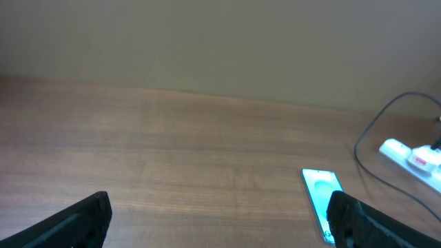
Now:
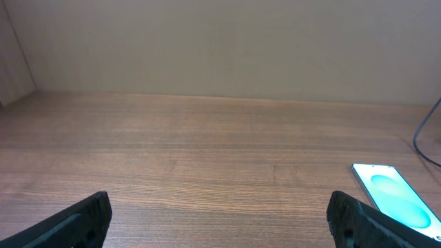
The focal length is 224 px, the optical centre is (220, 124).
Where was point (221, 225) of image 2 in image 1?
[184, 226]
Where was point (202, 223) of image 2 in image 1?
[167, 224]
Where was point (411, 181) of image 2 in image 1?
[345, 185]
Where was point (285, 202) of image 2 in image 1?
[241, 205]
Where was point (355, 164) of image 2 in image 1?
[304, 170]
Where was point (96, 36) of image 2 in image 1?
[60, 22]
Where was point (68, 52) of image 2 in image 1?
[28, 34]
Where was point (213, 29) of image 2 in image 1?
[186, 28]
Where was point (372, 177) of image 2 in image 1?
[316, 182]
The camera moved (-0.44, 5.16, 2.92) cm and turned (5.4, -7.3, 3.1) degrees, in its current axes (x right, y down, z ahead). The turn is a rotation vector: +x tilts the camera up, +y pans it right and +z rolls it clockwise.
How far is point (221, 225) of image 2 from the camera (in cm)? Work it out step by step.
Same point in image 1: (184, 226)
Lens distortion: small
Without the rotation = (184, 226) rotated by (-5.4, 7.3, -3.1) degrees = (218, 253)
Parallax in y = 253 - 225 = 28 px
Pixels from centre = 253 - 124 = 129 px
Depth = (focal length * move down - pixels from centre * move ahead) / parallax = (224 * 5.16 - 129 * 2.92) / 28 = (1155.84 - 376.68) / 28 = 779.16 / 28 = 27.8 cm
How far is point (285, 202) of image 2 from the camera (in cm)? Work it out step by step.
Same point in image 1: (241, 205)
Lens distortion: small
Without the rotation = (241, 205) rotated by (-5.4, 7.3, -3.1) degrees = (277, 230)
Parallax in y = 230 - 202 = 28 px
Pixels from centre = 230 - 124 = 106 px
Depth = (focal length * move down - pixels from centre * move ahead) / parallax = (224 * 5.16 - 106 * 2.92) / 28 = (1155.84 - 309.52) / 28 = 846.32 / 28 = 30.2 cm
